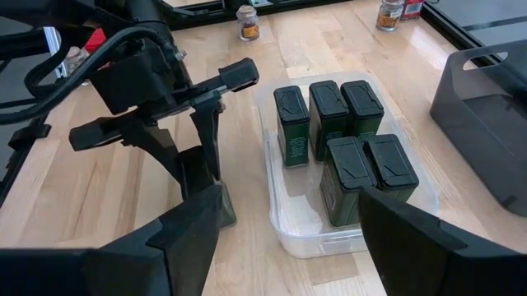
Suppose I mirror this picture across its vertical axis. Would the dark boxy tin at (366, 110) then appear on the right or left?
Left
Should the camera swing right or left to carry the black boxy spice container at (348, 173) away from the centre of the view?
Left
